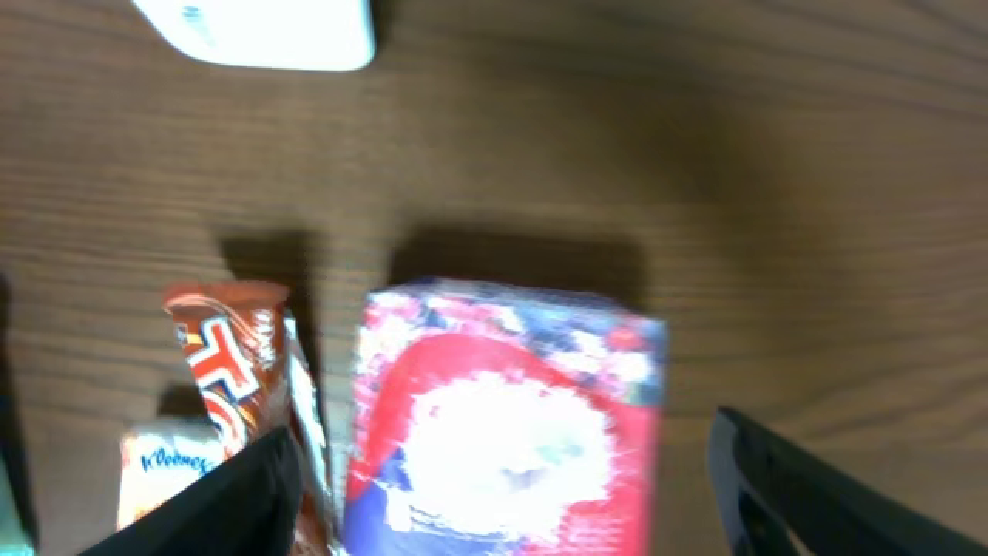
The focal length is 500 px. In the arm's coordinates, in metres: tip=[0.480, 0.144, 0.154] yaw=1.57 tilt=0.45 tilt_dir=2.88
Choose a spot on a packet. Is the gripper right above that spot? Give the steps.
Packet: at (510, 372)
Going straight down, the gripper lands at: (458, 365)
Gap right in the picture ≈ 0.021 m
Gap up in the picture ≈ -0.003 m
Picture right, in the arm's axes = (cos(yaw), sin(yaw)) = (cos(1.57), sin(1.57)) = (0.001, 1.000)
Picture up, in the arm's axes = (-sin(yaw), cos(yaw)) = (-1.000, 0.001)
Move = gap right · picture right + gap up · picture up = 0.021 · (0.001, 1.000) + (-0.003) · (-1.000, 0.001) = (0.003, 0.021) m
Target = tip + move = (0.480, 0.144) + (0.003, 0.021) = (0.483, 0.165) m
Distance to move = √(0.003² + 0.021²) = 0.021 m
Lined up (within 0.02 m)? 0.021 ≥ 0.02, so no
